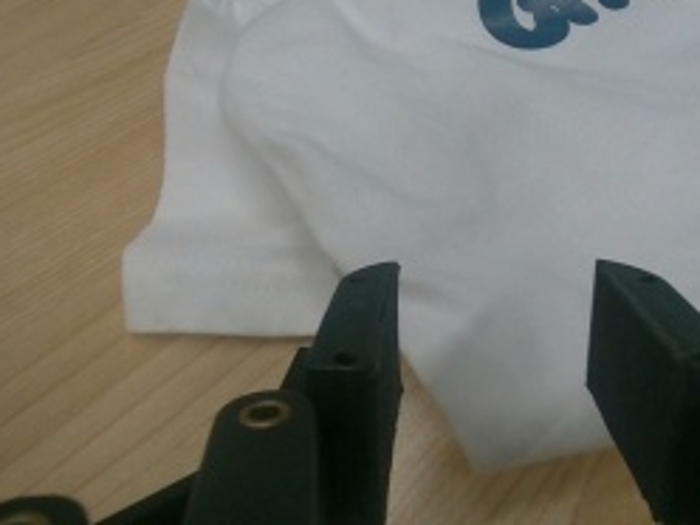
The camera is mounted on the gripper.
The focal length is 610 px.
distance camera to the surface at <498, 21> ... 19.9 cm
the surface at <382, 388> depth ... 7.9 cm
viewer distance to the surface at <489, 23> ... 19.9 cm
